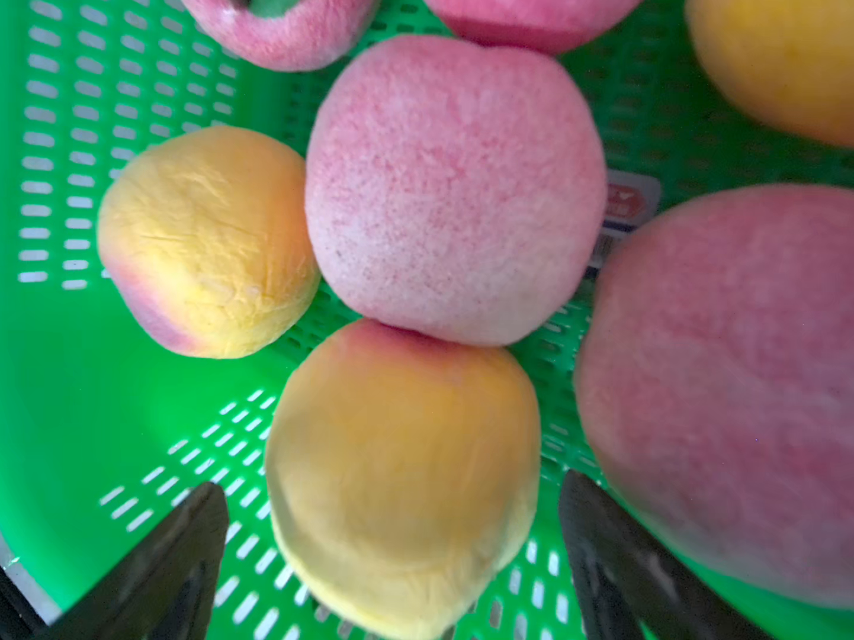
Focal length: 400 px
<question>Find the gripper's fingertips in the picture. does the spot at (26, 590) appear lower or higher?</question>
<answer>The spot at (26, 590) is lower in the picture.</answer>
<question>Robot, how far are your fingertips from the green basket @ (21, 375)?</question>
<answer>13.2cm away.</answer>
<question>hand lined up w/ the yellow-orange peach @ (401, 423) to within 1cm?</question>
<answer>No</answer>
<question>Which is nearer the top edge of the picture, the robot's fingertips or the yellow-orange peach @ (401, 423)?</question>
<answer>The yellow-orange peach @ (401, 423) is nearer the top of the picture than the robot's fingertips.</answer>
